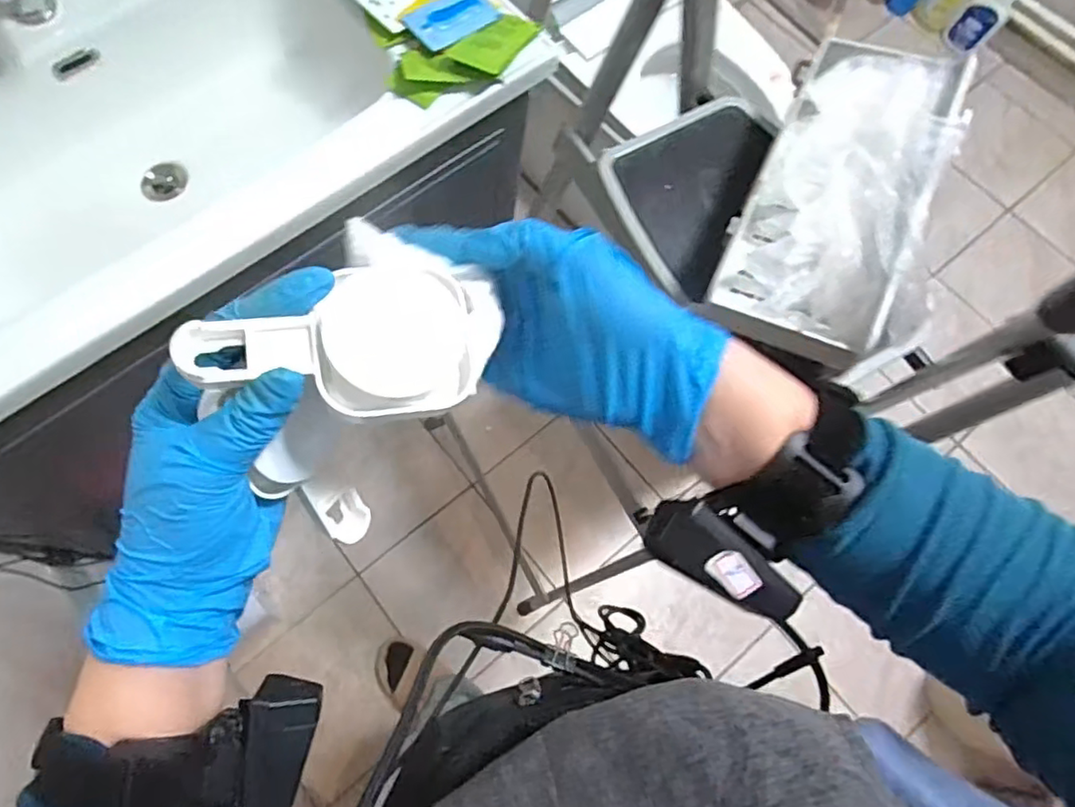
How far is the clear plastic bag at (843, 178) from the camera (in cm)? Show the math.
Opposite edges: (899, 52), (793, 331)
True span: about 23.8 cm
Apparent span = sqrt((899 - 793)^2 + (331 - 52)^2) = 298 px
Focal length: about 630 px
Distance from the camera = focal length * true span / apparent span = 630 * 23.8 / 298 = 50.3 cm
